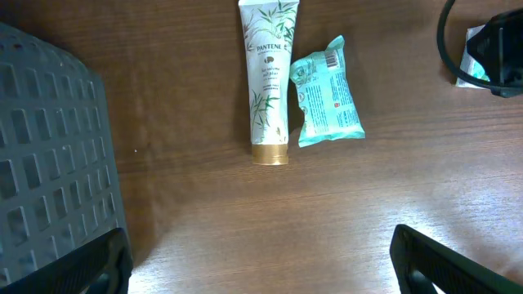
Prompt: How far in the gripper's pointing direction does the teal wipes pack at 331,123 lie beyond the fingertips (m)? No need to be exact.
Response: About 0.24 m, forward only.

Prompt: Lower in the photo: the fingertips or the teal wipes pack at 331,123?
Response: In the photo, the fingertips appear lower than the teal wipes pack at 331,123.

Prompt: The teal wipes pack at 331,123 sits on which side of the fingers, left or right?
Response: Confirmed: right.

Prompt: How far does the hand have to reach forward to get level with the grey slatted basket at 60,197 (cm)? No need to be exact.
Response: Around 13 cm forward.

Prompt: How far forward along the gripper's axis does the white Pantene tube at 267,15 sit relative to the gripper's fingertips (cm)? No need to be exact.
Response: 30 cm more.

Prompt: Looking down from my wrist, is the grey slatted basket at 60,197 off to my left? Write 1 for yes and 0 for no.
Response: 1

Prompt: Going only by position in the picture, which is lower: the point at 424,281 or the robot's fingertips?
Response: The point at 424,281 is lower in the picture.

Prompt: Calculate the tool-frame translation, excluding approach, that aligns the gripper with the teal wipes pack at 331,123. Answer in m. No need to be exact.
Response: You'd move 0.09 m right and 0.05 m down.

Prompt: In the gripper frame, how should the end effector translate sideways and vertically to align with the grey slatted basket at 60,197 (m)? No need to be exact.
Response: It's 0.19 m left and 0.08 m down.

